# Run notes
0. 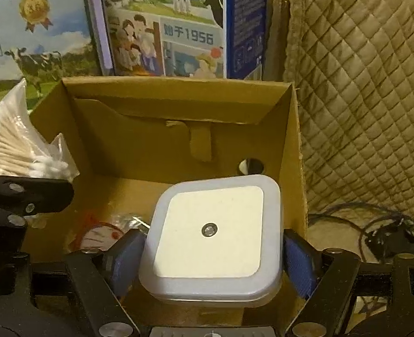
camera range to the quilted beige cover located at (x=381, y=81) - 47 cm
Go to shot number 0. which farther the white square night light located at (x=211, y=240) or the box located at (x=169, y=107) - the box
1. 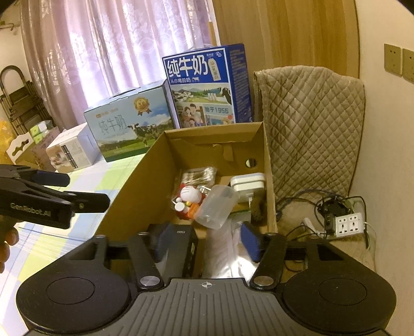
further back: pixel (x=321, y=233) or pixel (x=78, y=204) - pixel (x=321, y=233)
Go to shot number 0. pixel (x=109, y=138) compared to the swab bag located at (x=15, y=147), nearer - the swab bag located at (x=15, y=147)
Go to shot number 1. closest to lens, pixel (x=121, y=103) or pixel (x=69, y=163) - pixel (x=121, y=103)
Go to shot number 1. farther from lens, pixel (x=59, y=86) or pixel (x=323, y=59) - pixel (x=59, y=86)
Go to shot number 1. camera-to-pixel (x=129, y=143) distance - 58 cm
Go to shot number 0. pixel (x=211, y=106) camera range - 27 cm
